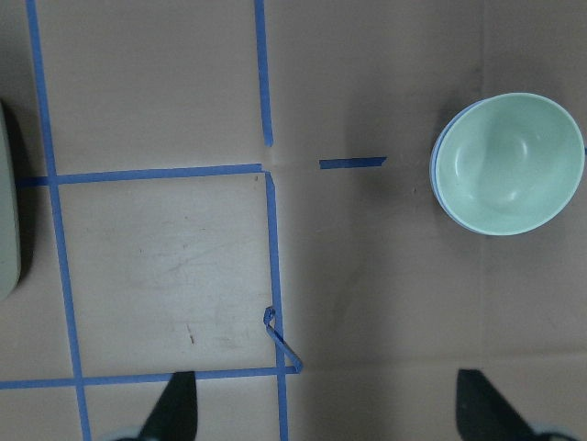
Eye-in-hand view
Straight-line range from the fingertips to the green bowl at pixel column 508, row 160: 39 cm.
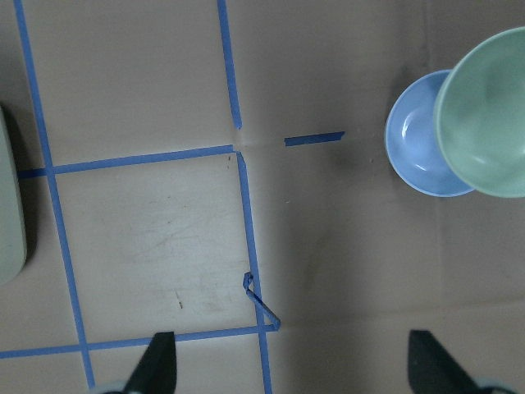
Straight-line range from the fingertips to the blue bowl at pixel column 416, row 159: 36 cm.
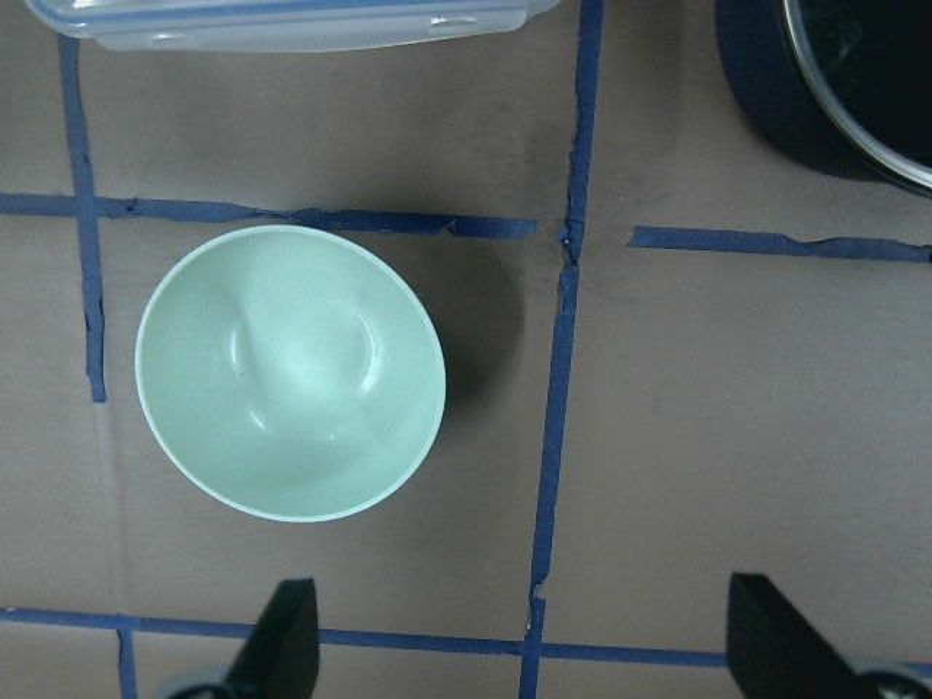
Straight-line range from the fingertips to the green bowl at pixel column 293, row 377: 22 cm.
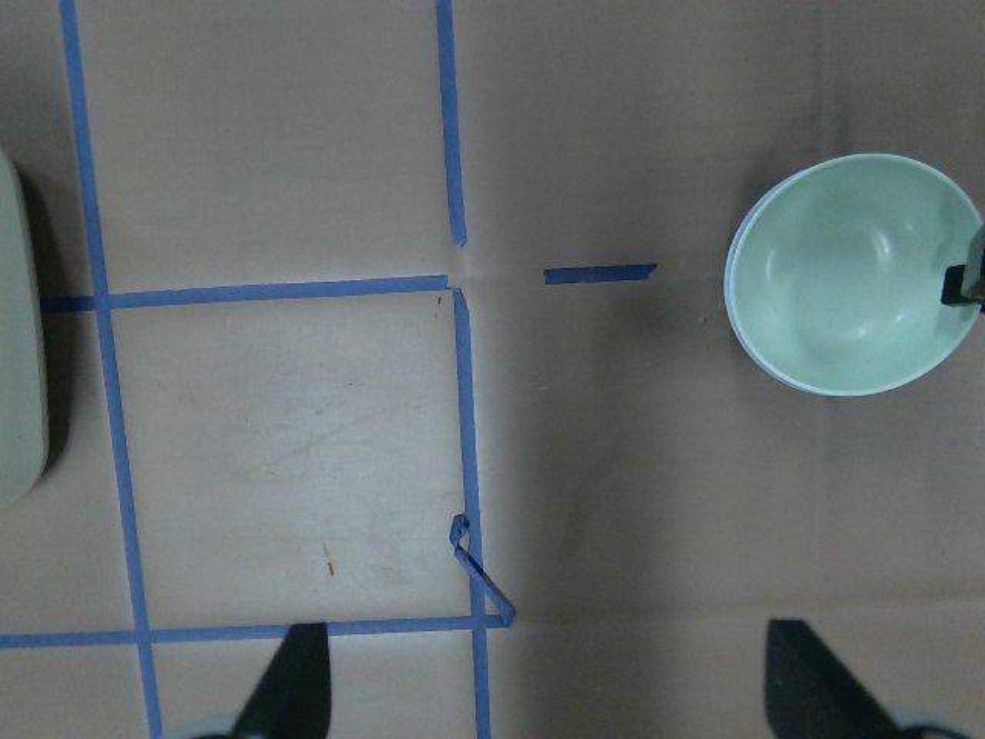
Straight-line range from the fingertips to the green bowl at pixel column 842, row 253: 39 cm.
